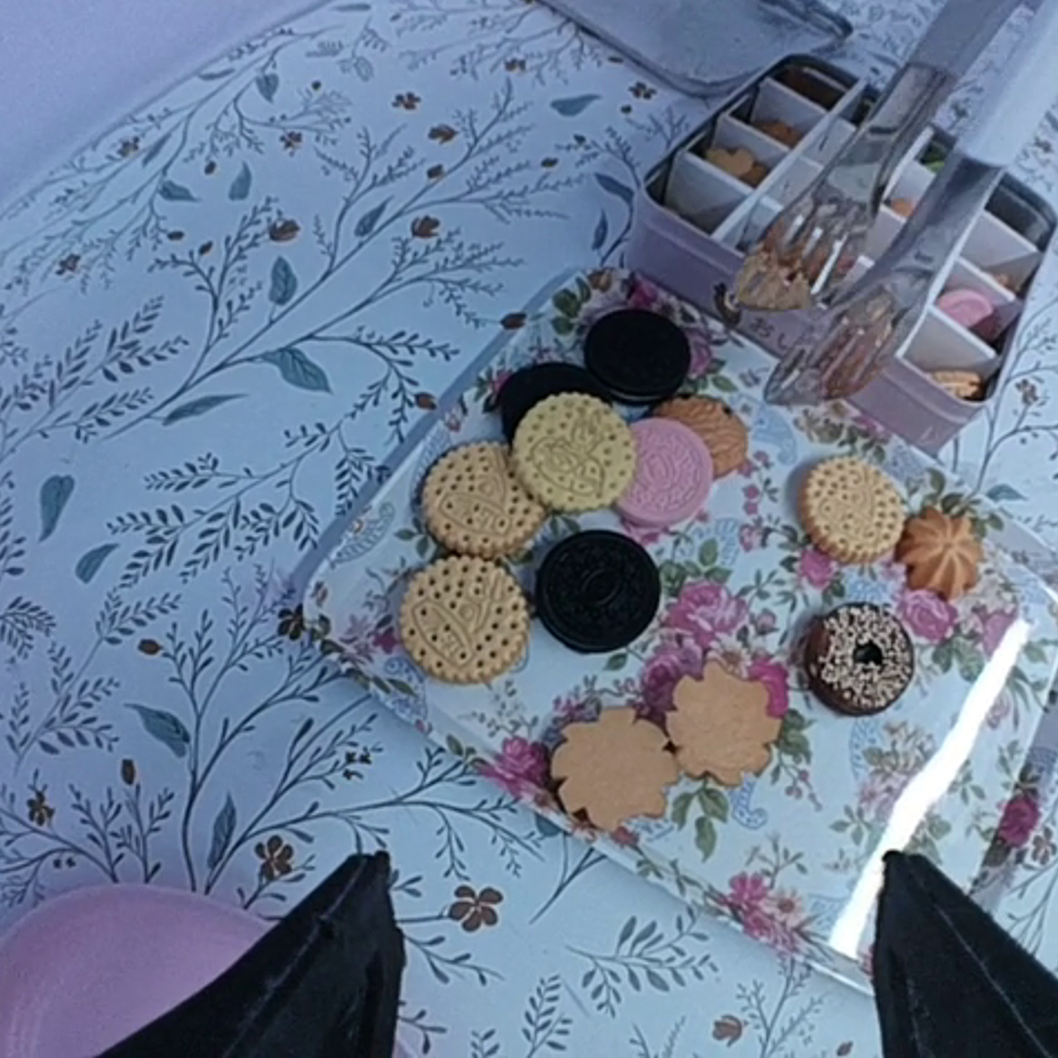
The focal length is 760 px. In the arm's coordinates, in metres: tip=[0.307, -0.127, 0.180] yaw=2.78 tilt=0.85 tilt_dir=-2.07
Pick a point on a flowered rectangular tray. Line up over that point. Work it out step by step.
Flowered rectangular tray: pixel (936, 778)
Going straight down, the gripper lands at: (560, 844)
Error right in the image ≈ 0.152 m
Error up in the image ≈ 0.020 m
Image right, in the arm's axes = (cos(yaw), sin(yaw)) = (cos(2.78), sin(2.78)) = (-0.935, 0.354)
Image up, in the arm's axes = (-sin(yaw), cos(yaw)) = (-0.354, -0.935)
Move = error right * image right + error up * image up = 0.152 * (-0.935, 0.354) + 0.020 * (-0.354, -0.935) = (-0.149, 0.035) m
Goal = tip + move = (0.307, -0.127) + (-0.149, 0.035) = (0.158, -0.092) m
Distance to move = sqrt((-0.149)^2 + 0.035^2) = 0.153 m
Lined up before moving (within 0.02 m)? 0.153 >= 0.02, so no
